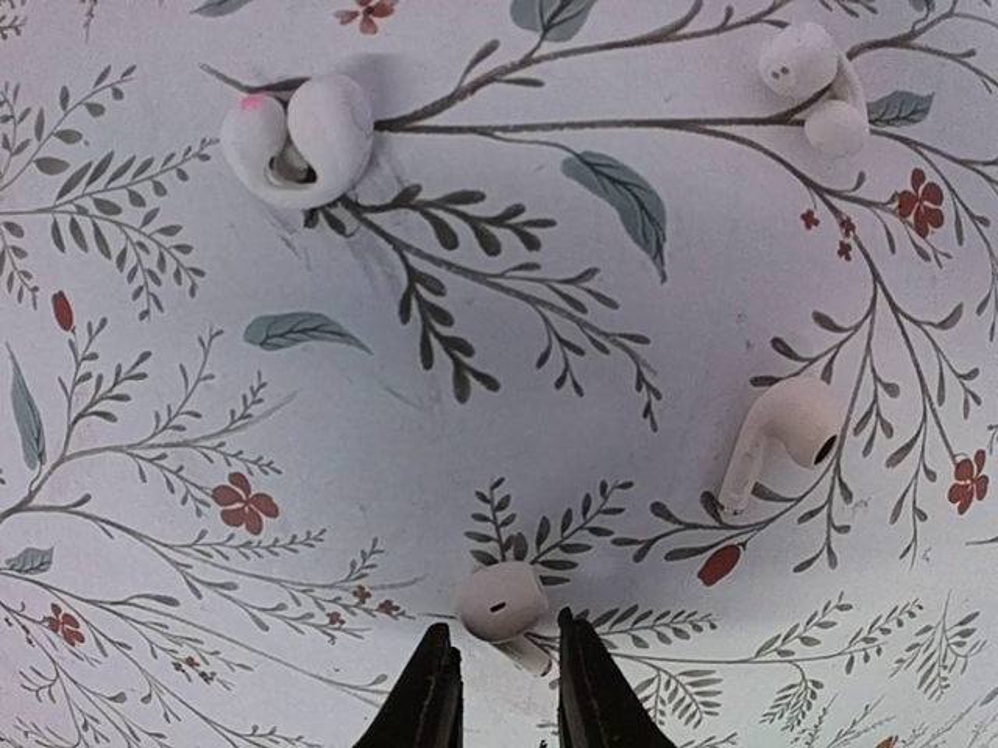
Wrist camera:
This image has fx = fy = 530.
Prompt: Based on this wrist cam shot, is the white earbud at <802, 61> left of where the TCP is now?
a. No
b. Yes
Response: a.

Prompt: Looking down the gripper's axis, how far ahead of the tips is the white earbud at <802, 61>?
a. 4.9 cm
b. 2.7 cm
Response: b.

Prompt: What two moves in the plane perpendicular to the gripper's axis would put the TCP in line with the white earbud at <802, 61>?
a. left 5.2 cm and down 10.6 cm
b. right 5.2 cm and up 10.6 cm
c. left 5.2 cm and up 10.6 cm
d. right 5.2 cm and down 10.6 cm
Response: b.

